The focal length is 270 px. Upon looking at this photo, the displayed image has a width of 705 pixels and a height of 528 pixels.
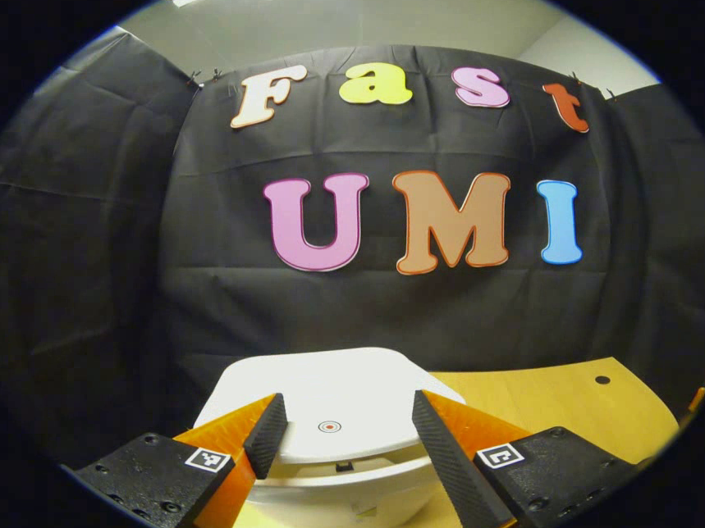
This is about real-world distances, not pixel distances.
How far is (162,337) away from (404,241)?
0.871 metres

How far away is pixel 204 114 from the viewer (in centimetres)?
71.5

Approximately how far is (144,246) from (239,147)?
46.4 centimetres

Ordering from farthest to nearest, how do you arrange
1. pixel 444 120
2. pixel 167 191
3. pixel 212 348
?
pixel 212 348 > pixel 167 191 > pixel 444 120

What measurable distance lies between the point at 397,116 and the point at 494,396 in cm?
87.9

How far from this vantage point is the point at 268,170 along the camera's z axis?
683mm

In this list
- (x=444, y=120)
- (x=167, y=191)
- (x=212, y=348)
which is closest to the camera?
(x=444, y=120)

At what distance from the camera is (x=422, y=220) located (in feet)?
2.072

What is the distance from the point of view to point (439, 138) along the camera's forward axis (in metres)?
0.612

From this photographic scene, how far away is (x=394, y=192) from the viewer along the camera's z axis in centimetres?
63.3

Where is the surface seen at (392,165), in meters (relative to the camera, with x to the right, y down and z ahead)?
(0.106, -0.296, 0.632)

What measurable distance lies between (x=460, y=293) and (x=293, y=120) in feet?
2.508

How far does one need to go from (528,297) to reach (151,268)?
117.8 cm

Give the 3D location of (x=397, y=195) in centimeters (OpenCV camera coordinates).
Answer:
(11.5, -19.8, 63.3)

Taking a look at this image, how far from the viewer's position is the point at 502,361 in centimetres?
68.2

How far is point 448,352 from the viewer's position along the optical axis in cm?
70.5

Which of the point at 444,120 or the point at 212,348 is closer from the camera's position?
the point at 444,120

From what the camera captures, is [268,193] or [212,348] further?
[212,348]

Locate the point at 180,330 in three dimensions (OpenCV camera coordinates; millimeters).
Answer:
(-629, 273, 772)

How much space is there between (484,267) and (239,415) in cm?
69.6

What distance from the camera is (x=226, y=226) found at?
0.724m

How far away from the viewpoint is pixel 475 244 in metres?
0.639
